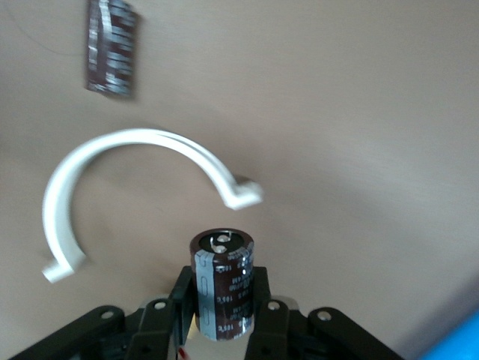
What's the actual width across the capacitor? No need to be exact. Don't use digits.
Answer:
three centimetres
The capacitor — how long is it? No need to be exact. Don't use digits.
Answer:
five centimetres
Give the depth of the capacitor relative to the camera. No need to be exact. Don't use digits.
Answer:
thirteen centimetres
